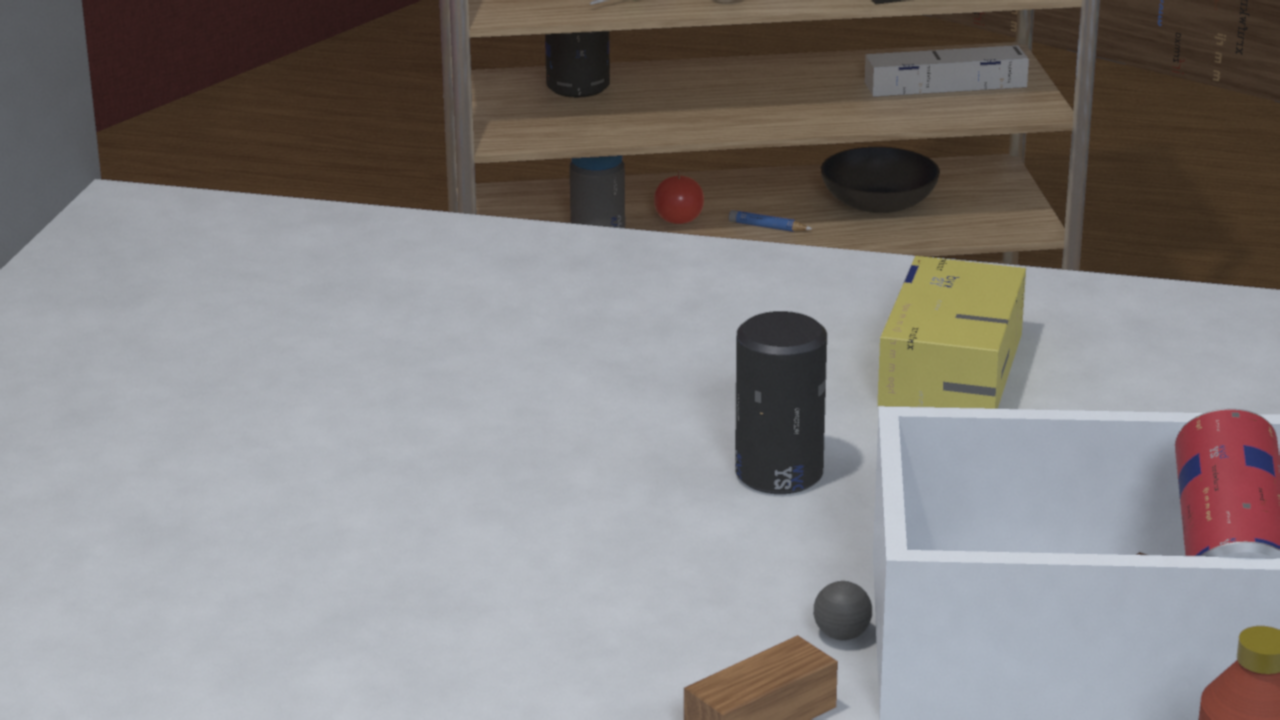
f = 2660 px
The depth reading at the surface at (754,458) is 1.9 meters.
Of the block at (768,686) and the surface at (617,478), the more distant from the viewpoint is the surface at (617,478).
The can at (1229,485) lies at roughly 1.7 meters from the camera.
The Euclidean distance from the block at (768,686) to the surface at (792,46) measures 3.0 meters.
